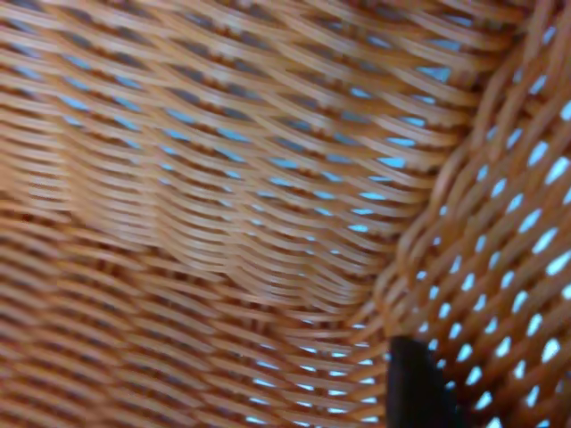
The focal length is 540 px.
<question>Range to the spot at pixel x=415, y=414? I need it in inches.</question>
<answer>3.6 inches</answer>
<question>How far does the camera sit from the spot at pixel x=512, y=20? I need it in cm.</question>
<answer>11.7 centimeters</answer>
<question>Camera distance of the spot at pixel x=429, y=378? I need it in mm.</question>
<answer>101 millimeters</answer>
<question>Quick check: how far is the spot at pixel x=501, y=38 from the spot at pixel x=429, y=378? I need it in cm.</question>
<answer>7.6 centimeters</answer>
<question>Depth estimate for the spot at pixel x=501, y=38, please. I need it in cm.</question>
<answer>12.2 centimeters</answer>
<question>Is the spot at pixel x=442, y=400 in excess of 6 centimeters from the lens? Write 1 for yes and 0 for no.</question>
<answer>1</answer>
